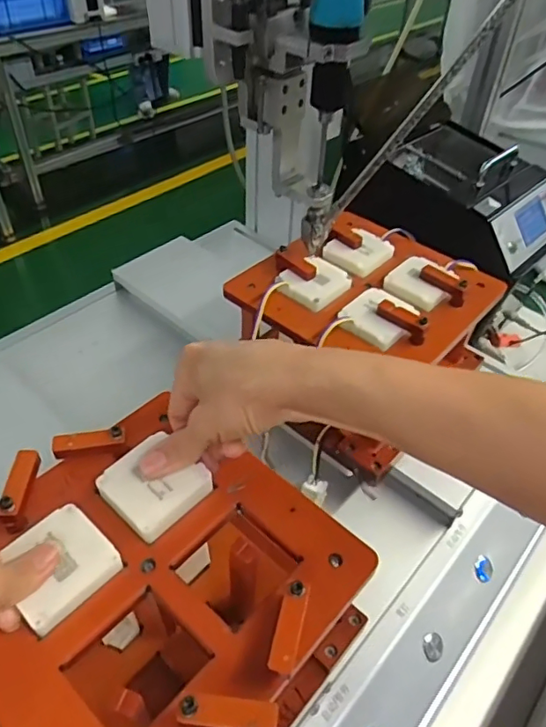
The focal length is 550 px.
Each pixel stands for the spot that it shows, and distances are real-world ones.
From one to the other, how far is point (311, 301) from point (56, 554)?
0.882 feet

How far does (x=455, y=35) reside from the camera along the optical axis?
96.2cm

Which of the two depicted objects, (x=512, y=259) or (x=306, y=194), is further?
(x=512, y=259)

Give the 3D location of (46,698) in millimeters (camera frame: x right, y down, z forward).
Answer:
(-106, 157, 255)

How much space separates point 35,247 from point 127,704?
7.216 ft

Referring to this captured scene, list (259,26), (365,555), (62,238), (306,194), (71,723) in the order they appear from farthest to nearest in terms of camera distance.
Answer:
(62,238), (306,194), (259,26), (365,555), (71,723)

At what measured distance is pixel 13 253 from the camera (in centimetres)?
212.2

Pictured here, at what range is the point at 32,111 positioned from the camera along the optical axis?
7.527ft

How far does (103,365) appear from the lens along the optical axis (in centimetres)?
59.3

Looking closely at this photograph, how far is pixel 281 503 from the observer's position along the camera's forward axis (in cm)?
33.1

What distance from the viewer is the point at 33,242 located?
216.8 centimetres

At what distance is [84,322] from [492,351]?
0.552 meters

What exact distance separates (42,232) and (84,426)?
196.6 cm

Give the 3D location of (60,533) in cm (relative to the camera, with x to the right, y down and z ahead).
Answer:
(-11.8, 9.4, 30.2)

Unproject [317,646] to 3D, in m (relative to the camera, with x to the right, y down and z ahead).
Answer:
(0.029, 0.187, 0.361)

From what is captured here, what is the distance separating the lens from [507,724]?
575mm

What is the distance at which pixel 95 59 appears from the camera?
2306 millimetres

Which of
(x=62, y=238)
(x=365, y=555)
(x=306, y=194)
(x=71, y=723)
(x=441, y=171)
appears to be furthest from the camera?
(x=62, y=238)

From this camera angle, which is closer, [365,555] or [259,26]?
[365,555]

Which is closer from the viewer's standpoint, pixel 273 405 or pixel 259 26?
pixel 273 405

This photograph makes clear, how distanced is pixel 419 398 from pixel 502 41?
70.7 centimetres

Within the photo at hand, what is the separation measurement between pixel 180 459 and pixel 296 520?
0.078 metres

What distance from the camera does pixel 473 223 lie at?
667 mm
